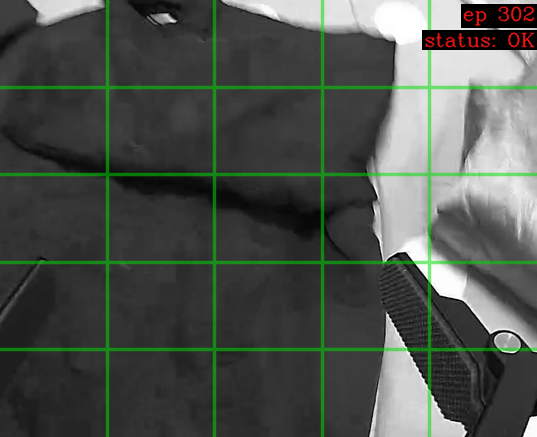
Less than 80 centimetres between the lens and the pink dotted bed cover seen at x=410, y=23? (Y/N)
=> Y
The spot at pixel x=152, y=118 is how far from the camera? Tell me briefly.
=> Maybe 38.7 centimetres.
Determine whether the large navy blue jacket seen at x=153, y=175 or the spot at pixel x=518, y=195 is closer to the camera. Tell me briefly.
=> The spot at pixel x=518, y=195.
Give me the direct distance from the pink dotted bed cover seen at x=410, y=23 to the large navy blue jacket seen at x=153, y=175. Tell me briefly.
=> roughly 36.9 centimetres
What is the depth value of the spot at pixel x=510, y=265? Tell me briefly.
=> Depth: 28.1 centimetres.
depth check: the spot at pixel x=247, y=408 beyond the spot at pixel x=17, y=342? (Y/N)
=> Y
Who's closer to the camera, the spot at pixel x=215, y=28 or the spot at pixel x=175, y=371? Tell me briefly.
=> Going with the spot at pixel x=175, y=371.
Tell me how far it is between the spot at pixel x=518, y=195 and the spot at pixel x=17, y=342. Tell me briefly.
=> Around 32.1 centimetres, point to point.
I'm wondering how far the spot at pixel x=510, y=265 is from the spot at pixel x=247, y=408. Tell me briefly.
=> approx 22.5 centimetres
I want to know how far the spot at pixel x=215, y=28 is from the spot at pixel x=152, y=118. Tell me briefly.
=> My estimate is 13.8 centimetres.
